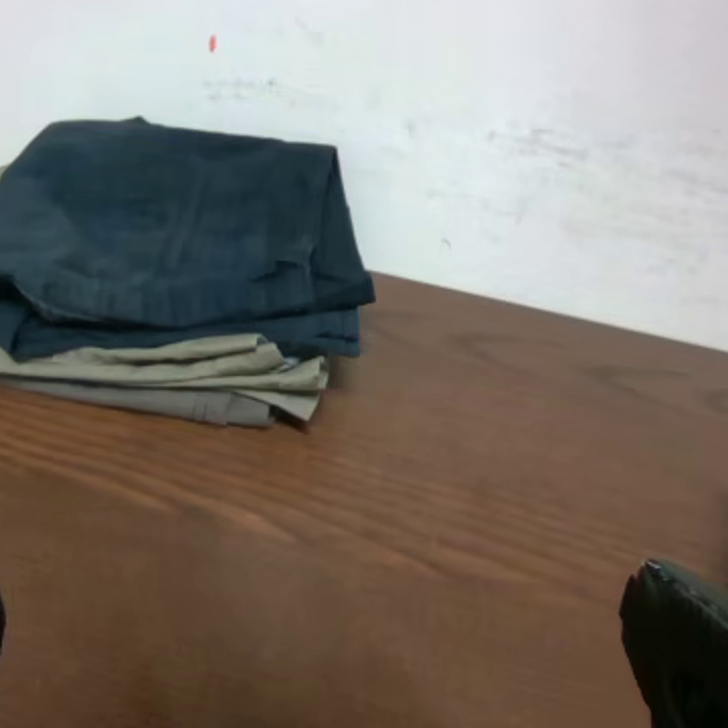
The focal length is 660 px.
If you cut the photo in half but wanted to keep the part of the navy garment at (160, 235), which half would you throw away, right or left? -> right
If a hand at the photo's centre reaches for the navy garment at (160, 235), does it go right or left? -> left
